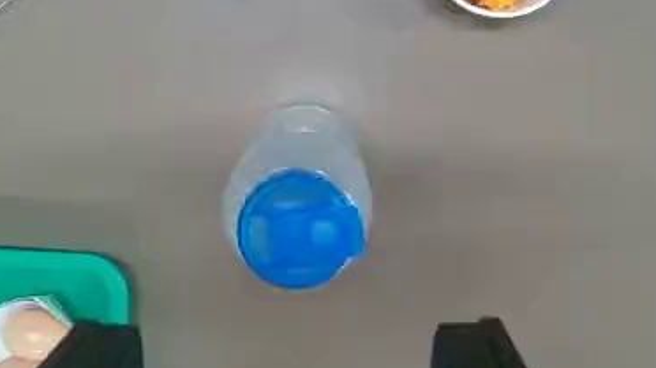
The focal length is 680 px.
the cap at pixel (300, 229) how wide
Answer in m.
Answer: 0.063 metres
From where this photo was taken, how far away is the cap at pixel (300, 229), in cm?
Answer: 35.7 centimetres
